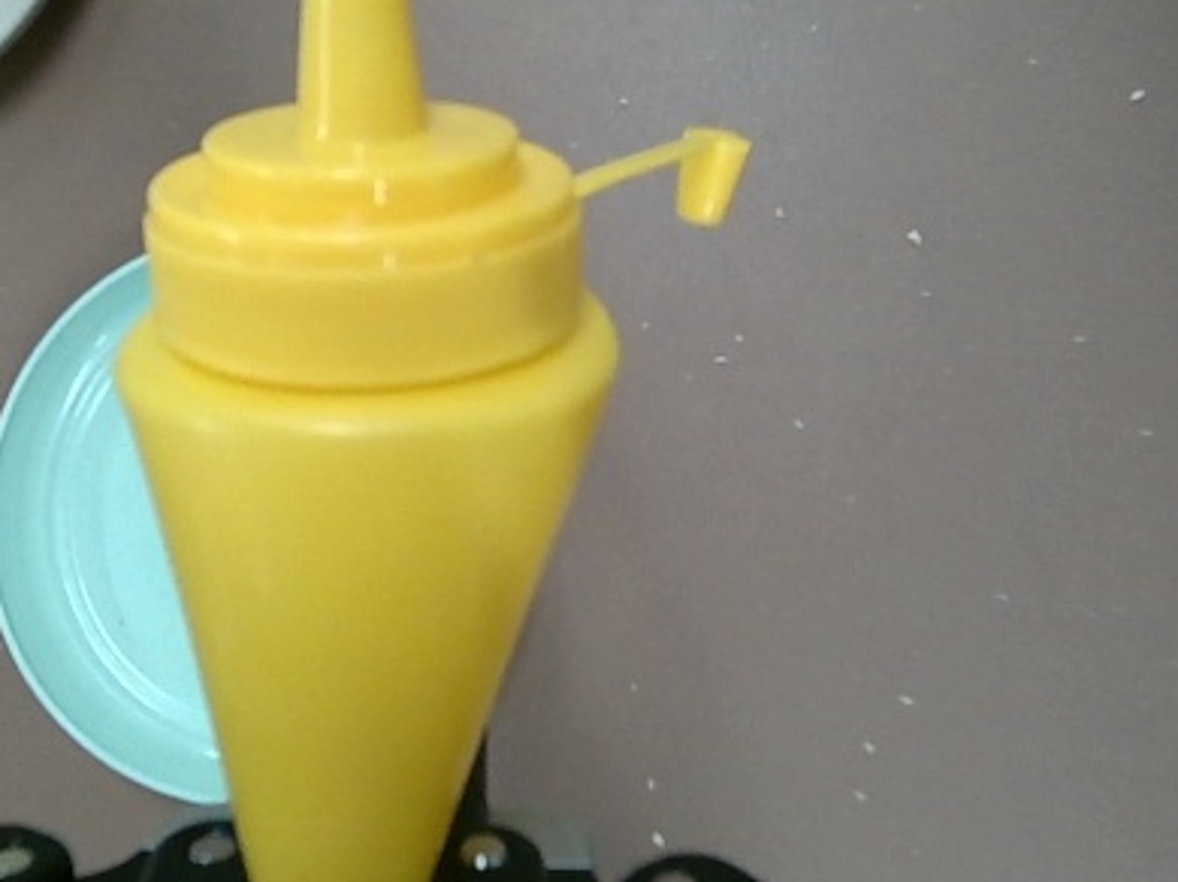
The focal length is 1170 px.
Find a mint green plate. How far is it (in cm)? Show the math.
Pixel: (74, 548)
Opposite edges: (53, 328), (119, 770)
Apparent span = √((119 − 53)² + (770 − 328)²) = 447 px
Physical span ≈ 15.9 cm
Depth = focal length × physical span / apparent span = 1170 × 15.9 / 447 = 41.6 cm
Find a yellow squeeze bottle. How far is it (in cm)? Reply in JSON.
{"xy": [370, 363], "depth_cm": 8.2}
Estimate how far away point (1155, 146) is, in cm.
39.2
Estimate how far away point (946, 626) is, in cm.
38.5
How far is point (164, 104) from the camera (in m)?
0.456
